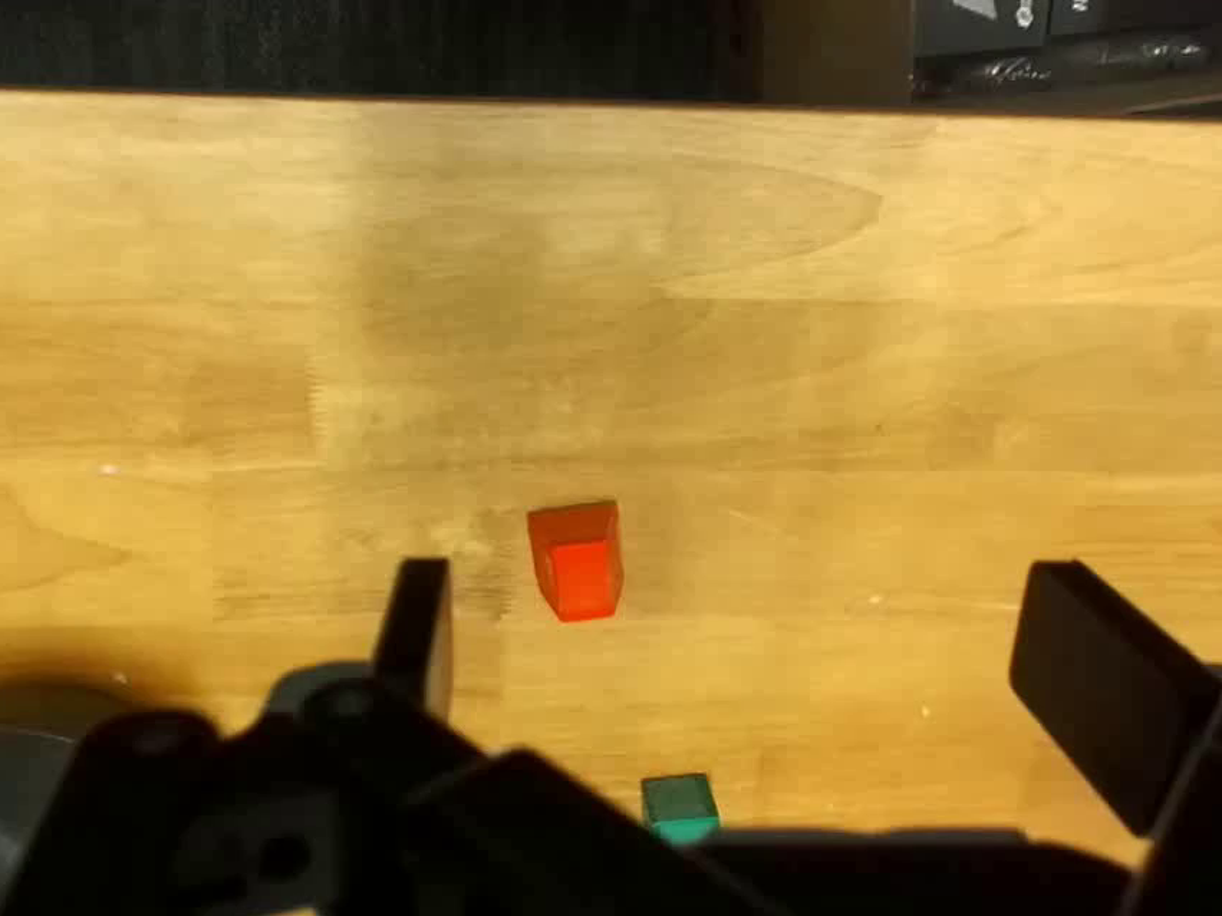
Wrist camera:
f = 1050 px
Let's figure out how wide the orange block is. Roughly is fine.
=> Approximately 0.04 metres.
